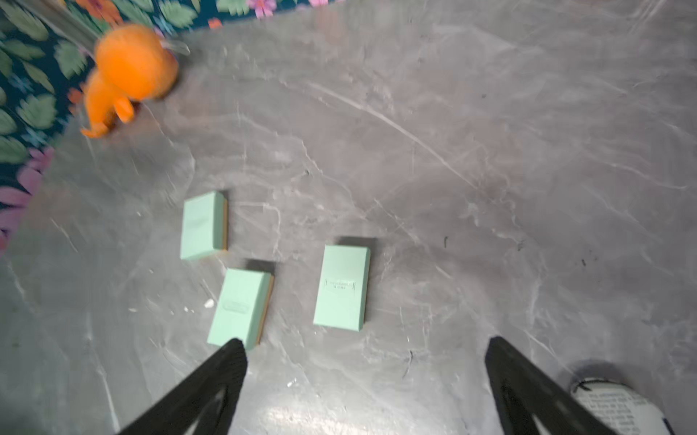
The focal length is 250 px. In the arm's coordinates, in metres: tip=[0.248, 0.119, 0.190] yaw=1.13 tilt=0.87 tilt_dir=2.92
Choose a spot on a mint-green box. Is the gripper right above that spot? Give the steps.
Mint-green box: at (339, 310)
Where the gripper would land: (403, 329)
Error right in the image ≈ -0.061 m
Error up in the image ≈ 0.017 m
Image right, in the arm's axes = (cos(yaw), sin(yaw)) = (cos(1.13), sin(1.13)) = (0.427, 0.904)
Image up, in the arm's axes = (-sin(yaw), cos(yaw)) = (-0.904, 0.427)
Move = error right × image right + error up × image up = -0.061 × (0.427, 0.904) + 0.017 × (-0.904, 0.427) = (-0.041, -0.048) m
Target = tip + move = (0.248, 0.119) + (-0.041, -0.048) = (0.207, 0.071) m
Length of the move = √((-0.041)² + (-0.048)²) = 0.063 m
Lined up (within 0.02 m)? 0.063 ≥ 0.02, so no
